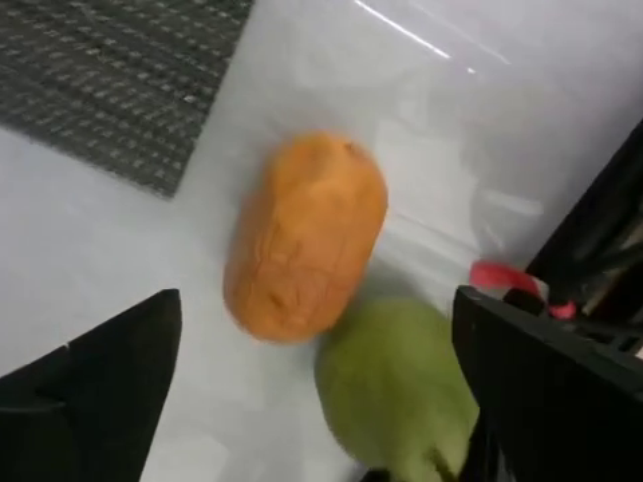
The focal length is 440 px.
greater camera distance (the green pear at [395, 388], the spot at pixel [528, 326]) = the green pear at [395, 388]
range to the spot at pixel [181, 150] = 7.4 inches
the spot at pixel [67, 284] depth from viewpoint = 8.3 inches
